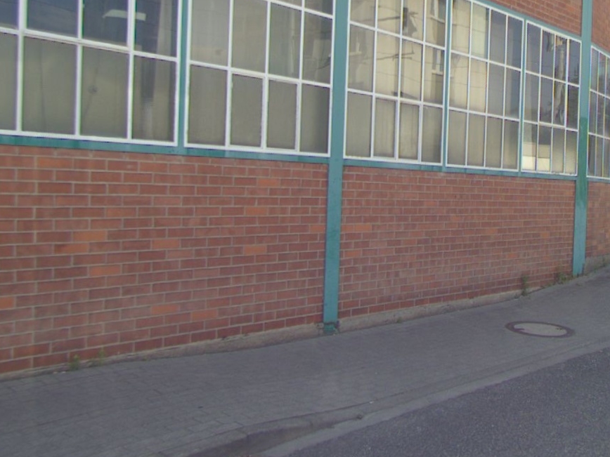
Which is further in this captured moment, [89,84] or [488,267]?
[488,267]

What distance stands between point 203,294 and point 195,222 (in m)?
0.58

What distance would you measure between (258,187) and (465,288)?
3311 mm

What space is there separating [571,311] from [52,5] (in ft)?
21.0

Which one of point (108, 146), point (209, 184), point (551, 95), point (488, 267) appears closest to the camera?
point (108, 146)

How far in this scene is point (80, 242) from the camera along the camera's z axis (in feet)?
17.0

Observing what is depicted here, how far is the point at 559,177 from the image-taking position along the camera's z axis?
9.62 m

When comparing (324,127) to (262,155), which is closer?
(262,155)

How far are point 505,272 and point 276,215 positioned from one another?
3.87 m

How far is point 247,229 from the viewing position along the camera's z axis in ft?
20.0

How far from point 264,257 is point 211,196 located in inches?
30.4

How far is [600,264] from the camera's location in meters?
10.8

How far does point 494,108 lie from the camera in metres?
8.94

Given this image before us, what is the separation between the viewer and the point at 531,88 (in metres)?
9.48

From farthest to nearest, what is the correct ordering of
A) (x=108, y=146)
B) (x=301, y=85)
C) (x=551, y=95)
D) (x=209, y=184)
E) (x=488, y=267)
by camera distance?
(x=551, y=95), (x=488, y=267), (x=301, y=85), (x=209, y=184), (x=108, y=146)

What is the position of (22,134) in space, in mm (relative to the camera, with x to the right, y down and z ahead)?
(-1875, -615, 4880)

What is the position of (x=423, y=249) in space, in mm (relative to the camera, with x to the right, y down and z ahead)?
(1333, 228, 7708)

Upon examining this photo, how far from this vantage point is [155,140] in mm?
5514

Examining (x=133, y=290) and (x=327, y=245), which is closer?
(x=133, y=290)

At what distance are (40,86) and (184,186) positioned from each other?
126cm

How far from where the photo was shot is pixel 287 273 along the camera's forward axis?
645cm

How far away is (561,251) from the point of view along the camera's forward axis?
9.82 metres

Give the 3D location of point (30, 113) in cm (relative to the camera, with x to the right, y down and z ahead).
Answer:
(-201, -83, 537)
